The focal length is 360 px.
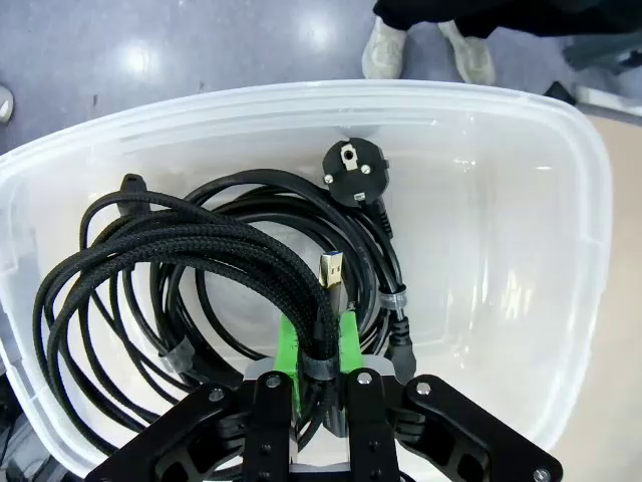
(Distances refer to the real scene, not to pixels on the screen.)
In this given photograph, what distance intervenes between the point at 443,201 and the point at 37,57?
62.43 inches

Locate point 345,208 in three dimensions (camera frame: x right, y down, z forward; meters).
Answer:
(0.015, -0.022, 0.208)

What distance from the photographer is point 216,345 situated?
253 mm

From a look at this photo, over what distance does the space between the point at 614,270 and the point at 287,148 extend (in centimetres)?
30.4

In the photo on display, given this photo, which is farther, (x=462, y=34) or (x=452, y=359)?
(x=462, y=34)

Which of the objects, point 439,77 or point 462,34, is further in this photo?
point 439,77

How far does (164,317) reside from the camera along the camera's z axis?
217 mm

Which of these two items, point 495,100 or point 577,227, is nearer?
point 495,100

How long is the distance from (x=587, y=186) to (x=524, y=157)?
47 mm

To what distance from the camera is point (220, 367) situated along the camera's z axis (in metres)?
0.225

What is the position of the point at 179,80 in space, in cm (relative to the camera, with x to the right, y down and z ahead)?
(-45.1, -53.0, 102.2)

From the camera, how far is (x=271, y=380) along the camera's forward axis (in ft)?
0.347

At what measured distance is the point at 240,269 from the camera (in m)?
0.127

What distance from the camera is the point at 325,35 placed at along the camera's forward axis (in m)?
0.983

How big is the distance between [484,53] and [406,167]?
953mm

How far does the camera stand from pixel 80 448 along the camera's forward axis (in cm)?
18.3

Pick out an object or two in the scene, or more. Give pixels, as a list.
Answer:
- braided cable (182, 255)

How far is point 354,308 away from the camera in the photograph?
0.222 m
